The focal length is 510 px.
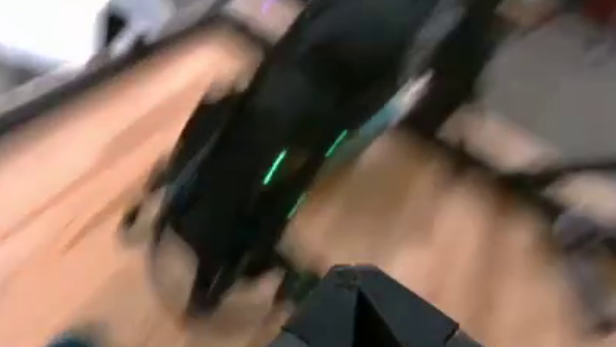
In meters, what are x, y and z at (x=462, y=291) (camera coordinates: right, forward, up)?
(0.182, 0.582, -0.139)

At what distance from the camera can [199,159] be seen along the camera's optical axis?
311mm

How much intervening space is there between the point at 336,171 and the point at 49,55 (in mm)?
633

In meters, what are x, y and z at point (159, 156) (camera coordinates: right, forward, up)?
(-0.168, 0.574, 0.019)

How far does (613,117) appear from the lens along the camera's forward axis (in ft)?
11.058

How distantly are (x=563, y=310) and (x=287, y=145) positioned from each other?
49.5cm

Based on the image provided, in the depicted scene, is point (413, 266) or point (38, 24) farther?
point (38, 24)

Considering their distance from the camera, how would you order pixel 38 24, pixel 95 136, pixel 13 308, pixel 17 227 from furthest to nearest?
pixel 38 24, pixel 95 136, pixel 17 227, pixel 13 308

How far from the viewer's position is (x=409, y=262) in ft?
1.928

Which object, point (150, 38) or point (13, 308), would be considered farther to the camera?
point (150, 38)

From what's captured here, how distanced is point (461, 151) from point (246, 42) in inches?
14.81

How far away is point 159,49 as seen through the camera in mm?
709

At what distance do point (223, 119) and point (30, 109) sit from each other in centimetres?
34.7

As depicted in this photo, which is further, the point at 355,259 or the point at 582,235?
the point at 582,235

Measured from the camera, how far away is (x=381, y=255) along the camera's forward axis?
1.902 feet

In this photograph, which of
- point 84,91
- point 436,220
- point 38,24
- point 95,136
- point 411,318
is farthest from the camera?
point 38,24

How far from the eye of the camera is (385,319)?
0.078m

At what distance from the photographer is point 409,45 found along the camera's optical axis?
0.338 m

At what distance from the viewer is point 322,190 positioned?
62.7 cm

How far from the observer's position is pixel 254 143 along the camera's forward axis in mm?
297

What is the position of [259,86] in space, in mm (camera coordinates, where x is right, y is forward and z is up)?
(-29, 302, 51)

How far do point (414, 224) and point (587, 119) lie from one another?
308.5 cm

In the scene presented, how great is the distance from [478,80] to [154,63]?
43.3cm
